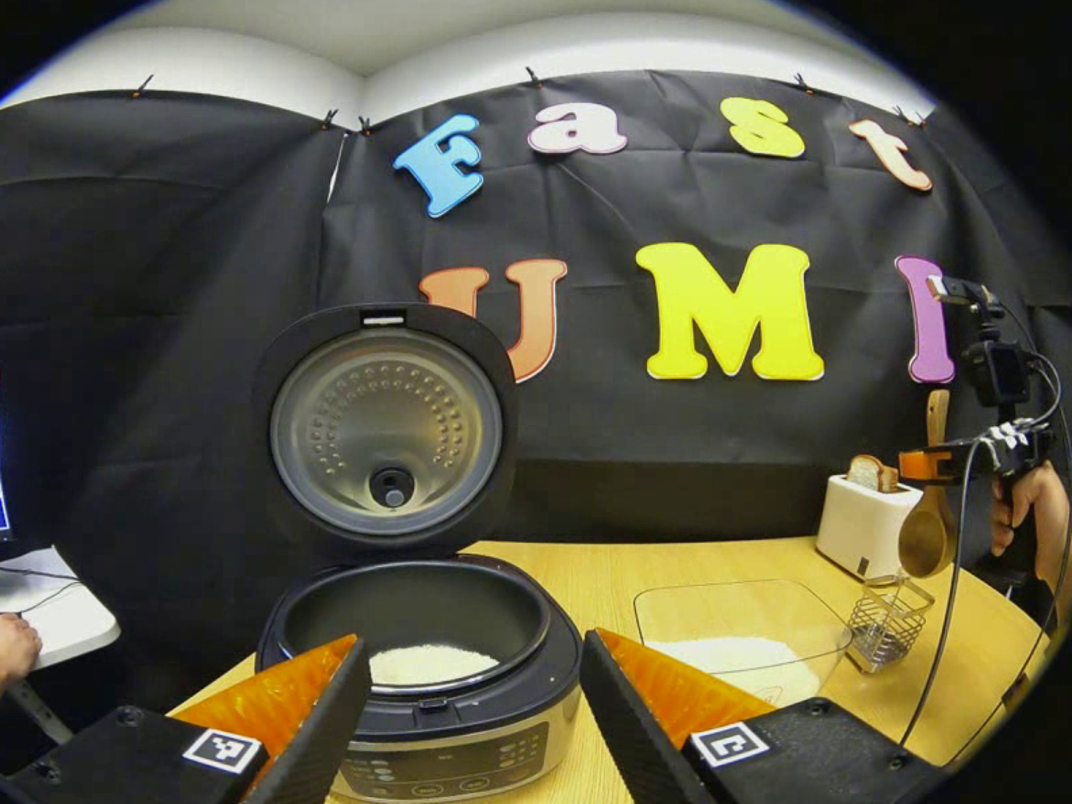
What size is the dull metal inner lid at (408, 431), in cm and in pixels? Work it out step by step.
Physical size ≈ 19.3 cm
Edges: (270, 431), (501, 431)
Apparent size = 501 - 270 = 231 px
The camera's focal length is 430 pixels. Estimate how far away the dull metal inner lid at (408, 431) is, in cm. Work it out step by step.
Distance = focal length · physical size / apparent size = 430 · 19.3 / 231 = 35.9 cm
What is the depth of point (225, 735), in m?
0.062
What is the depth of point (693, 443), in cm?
68.3
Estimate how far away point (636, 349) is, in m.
0.698
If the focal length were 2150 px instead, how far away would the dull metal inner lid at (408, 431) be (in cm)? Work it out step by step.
Distance = focal length · physical size / apparent size = 2150 · 19.3 / 231 = 179.6 cm
